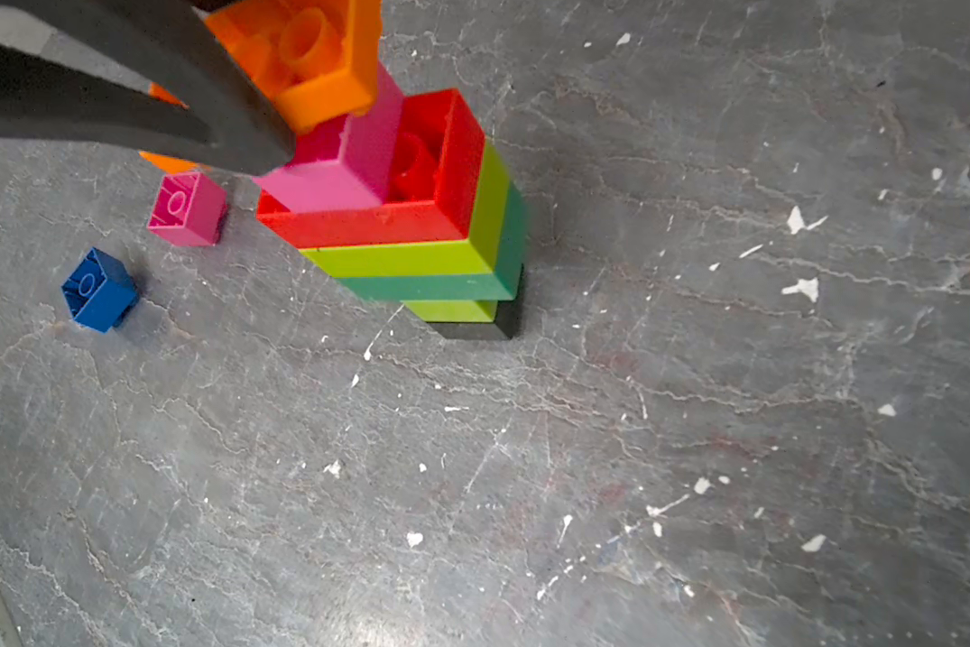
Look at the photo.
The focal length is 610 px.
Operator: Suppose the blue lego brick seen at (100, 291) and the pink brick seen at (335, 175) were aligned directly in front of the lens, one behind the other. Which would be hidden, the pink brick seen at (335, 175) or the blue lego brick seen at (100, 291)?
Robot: The blue lego brick
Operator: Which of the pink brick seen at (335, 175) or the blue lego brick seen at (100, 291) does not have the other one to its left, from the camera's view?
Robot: The blue lego brick
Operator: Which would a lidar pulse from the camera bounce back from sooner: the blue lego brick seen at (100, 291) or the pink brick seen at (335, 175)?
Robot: The pink brick
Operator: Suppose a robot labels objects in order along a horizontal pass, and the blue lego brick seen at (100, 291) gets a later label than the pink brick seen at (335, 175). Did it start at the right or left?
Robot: Right
